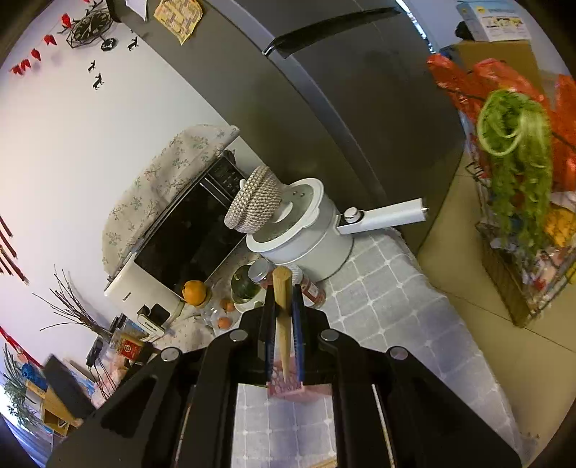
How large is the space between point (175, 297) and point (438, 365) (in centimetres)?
86.3

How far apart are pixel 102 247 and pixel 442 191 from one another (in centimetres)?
125.3

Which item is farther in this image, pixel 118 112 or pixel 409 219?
pixel 118 112

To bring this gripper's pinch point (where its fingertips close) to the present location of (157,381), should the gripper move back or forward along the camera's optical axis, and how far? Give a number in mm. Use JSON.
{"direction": "back", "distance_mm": 80}

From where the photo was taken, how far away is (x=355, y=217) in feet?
1.48

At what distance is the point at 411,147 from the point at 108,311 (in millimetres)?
1503

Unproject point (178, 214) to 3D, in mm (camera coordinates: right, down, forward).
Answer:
(-323, -72, 624)

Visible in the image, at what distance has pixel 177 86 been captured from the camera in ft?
2.48

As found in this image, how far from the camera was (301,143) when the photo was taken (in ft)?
2.13

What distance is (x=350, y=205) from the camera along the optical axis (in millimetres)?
758

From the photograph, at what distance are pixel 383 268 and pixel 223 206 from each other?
499 millimetres

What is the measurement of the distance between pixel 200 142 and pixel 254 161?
0.44m

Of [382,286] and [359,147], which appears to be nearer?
[382,286]

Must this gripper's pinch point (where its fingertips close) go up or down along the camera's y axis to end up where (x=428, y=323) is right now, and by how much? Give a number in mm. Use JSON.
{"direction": "down", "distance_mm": 114}

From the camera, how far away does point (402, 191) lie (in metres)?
0.59

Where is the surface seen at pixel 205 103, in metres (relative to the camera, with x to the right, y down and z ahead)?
(-0.363, -0.617, 0.837)

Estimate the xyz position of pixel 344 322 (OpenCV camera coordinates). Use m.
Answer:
(0.129, 0.181, 0.438)

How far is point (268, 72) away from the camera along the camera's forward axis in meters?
0.44

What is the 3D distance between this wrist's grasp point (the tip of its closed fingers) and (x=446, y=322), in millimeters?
338

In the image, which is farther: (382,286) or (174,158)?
(174,158)

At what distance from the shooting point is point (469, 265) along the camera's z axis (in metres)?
0.56

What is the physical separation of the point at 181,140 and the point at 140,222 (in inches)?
10.64

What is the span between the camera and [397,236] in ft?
1.94

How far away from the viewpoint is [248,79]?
51.4cm

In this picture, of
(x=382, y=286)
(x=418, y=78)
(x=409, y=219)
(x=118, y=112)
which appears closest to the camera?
(x=409, y=219)

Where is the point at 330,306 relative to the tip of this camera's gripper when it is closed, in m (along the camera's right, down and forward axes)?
(0.106, 0.122, 0.363)

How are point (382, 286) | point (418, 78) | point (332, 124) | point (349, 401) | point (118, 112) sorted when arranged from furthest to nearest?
point (118, 112), point (418, 78), point (332, 124), point (382, 286), point (349, 401)
